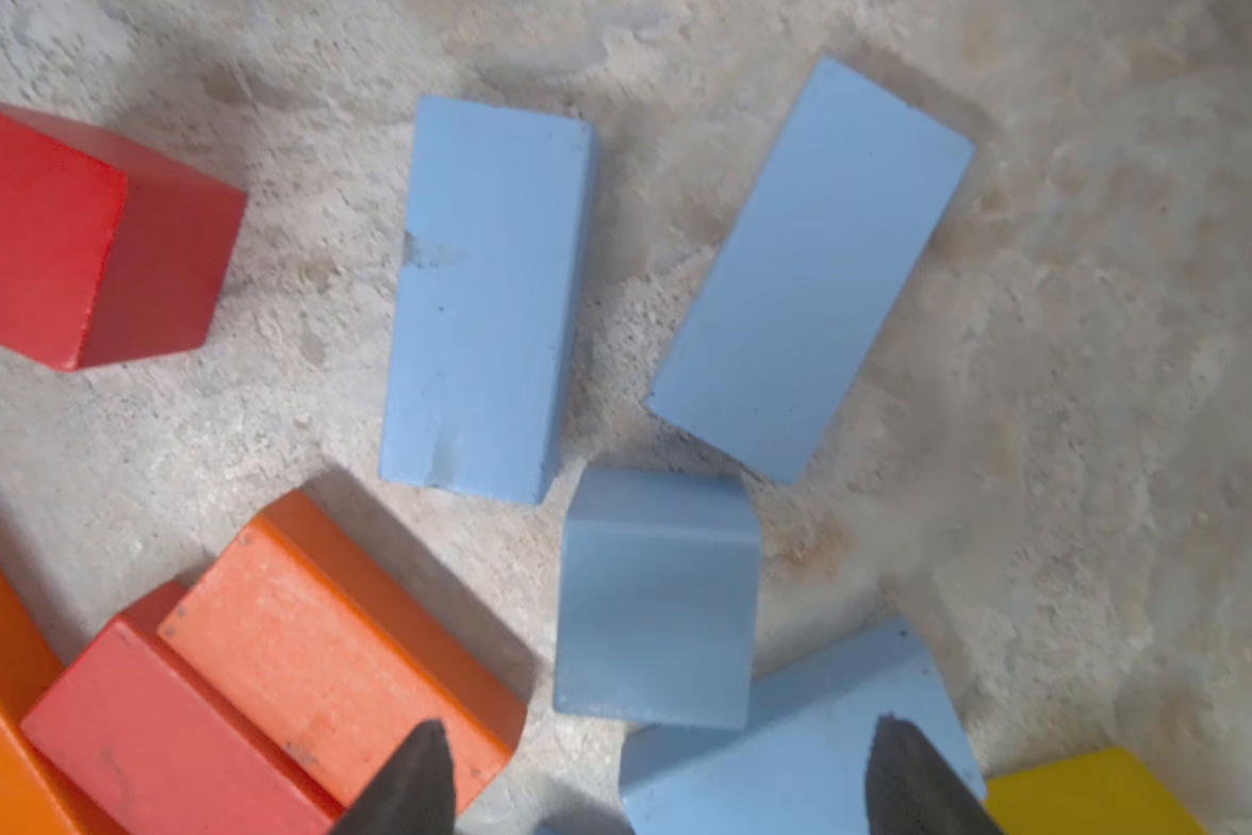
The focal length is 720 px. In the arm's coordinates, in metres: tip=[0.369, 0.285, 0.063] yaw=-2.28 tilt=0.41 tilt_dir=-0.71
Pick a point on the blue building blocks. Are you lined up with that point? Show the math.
Blue building blocks: at (488, 296)
Going straight down, the gripper lands at: (665, 679)
Error right in the picture ≈ -0.031 m
Error up in the picture ≈ 0.056 m
Picture right, in the arm's axes = (cos(yaw), sin(yaw)) = (cos(-2.28), sin(-2.28)) = (-0.651, -0.759)
Picture up, in the arm's axes = (-sin(yaw), cos(yaw)) = (0.759, -0.651)
Move = error right × picture right + error up × picture up = -0.031 × (-0.651, -0.759) + 0.056 × (0.759, -0.651) = (0.063, -0.013) m
New position = tip + move = (0.369, 0.285) + (0.063, -0.013) = (0.432, 0.272) m
Length of the move = √(0.063² + (-0.013)²) = 0.064 m
Lined up (within 0.02 m)? 0.064 ≥ 0.02, so no
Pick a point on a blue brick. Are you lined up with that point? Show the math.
Blue brick: at (775, 783)
Going straight down, the gripper lands at: (665, 679)
Error right in the picture ≈ 0.019 m
Error up in the picture ≈ -0.026 m
Picture right, in the arm's axes = (cos(yaw), sin(yaw)) = (cos(-2.28), sin(-2.28)) = (-0.651, -0.759)
Picture up, in the arm's axes = (-sin(yaw), cos(yaw)) = (0.759, -0.651)
Move = error right × picture right + error up × picture up = 0.019 × (-0.651, -0.759) + (-0.026) × (0.759, -0.651) = (-0.032, 0.003) m
New position = tip + move = (0.369, 0.285) + (-0.032, 0.003) = (0.337, 0.288) m
Length of the move = √((-0.032)² + 0.003²) = 0.032 m
Lined up (within 0.02 m)? 0.032 ≥ 0.02, so no
